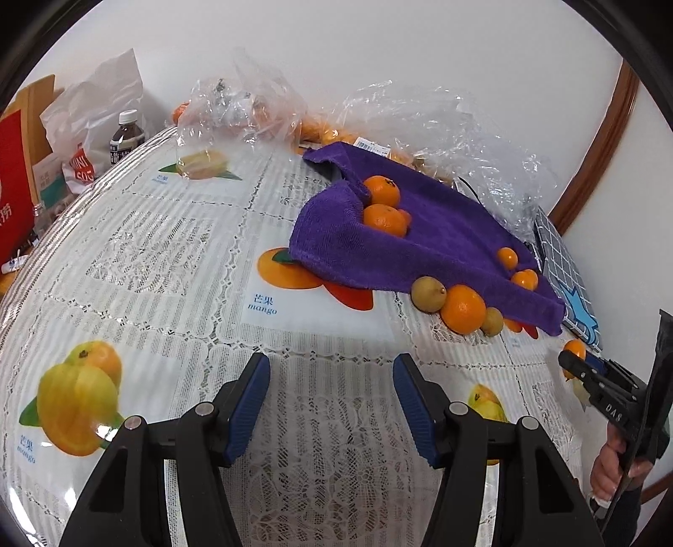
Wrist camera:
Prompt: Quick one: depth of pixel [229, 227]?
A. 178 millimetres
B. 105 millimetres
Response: A.

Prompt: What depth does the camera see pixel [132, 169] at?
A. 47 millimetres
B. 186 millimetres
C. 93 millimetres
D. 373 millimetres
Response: B.

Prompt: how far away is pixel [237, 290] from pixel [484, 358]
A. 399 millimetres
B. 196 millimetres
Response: B.

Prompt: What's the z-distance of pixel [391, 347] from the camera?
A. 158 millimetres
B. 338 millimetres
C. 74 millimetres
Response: A.

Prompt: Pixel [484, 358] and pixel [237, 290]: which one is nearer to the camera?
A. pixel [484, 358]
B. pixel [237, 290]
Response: B.

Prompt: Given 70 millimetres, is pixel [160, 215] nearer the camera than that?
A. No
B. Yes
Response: A.

